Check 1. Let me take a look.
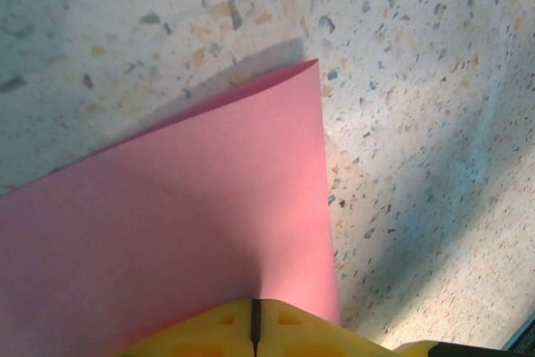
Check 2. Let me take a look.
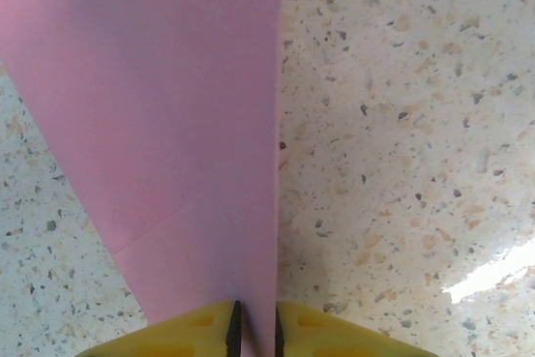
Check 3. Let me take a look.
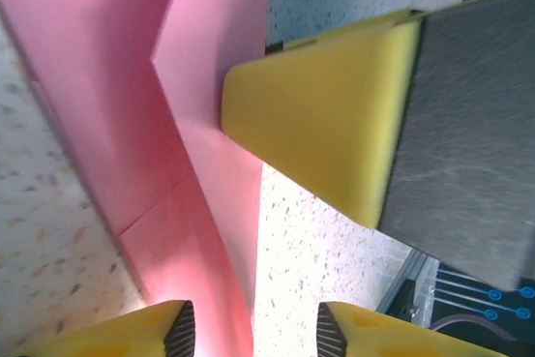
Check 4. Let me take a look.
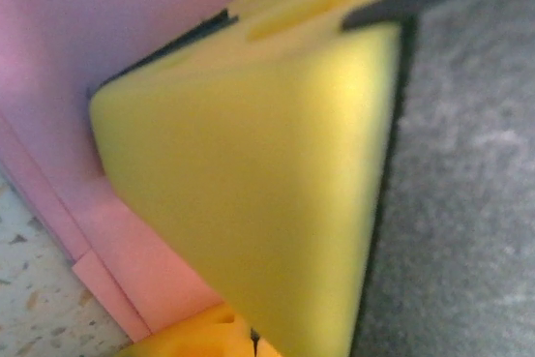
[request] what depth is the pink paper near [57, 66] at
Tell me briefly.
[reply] 0.046m.
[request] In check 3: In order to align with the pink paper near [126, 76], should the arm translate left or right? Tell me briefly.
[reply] Left, judging by the image.
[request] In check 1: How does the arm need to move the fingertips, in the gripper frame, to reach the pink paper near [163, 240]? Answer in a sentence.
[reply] Head 0.017m to the left, 0.031m up and 0.011m back.
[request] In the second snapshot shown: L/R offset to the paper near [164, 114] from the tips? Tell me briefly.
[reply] Best guess: 0.026m to the left.
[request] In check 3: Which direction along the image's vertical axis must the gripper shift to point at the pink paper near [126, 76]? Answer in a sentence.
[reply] It has to go up to point at the pink paper near [126, 76].
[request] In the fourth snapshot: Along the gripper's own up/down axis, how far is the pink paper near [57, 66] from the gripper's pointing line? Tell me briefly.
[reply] Approximately 0.064m up.
